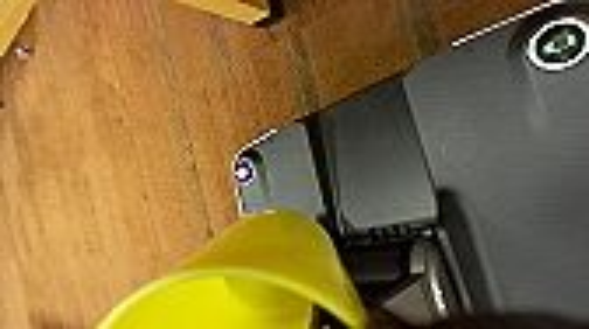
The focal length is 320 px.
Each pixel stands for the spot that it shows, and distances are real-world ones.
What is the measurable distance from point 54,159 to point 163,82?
5.052 feet

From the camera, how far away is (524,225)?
1.246 ft

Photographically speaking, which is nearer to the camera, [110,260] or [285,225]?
[285,225]

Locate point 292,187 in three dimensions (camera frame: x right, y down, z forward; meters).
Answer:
(-0.001, 0.044, 0.606)

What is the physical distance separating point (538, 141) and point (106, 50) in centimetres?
179.8

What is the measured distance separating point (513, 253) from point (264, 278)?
399mm

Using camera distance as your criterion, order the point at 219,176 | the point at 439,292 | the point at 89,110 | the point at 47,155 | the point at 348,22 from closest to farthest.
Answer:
the point at 439,292, the point at 348,22, the point at 219,176, the point at 89,110, the point at 47,155

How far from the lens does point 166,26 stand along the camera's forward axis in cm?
124.3

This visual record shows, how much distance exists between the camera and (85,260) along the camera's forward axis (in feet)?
6.99

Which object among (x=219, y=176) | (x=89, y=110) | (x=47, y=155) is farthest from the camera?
(x=47, y=155)

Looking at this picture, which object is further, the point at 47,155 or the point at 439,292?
the point at 47,155

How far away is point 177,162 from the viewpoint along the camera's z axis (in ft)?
4.33

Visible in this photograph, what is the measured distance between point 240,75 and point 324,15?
343 mm

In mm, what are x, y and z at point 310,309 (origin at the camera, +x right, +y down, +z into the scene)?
(7, 58, 125)

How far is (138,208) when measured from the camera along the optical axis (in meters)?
1.58

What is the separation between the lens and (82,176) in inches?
77.75

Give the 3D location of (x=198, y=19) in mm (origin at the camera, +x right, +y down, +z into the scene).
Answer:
(-337, -514, 1120)

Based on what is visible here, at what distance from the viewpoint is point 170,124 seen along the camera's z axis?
51.91 inches

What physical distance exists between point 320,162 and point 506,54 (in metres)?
0.32

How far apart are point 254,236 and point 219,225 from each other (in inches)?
43.90

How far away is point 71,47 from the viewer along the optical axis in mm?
1842

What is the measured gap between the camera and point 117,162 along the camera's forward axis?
5.453ft

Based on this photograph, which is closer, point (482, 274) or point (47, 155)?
point (482, 274)
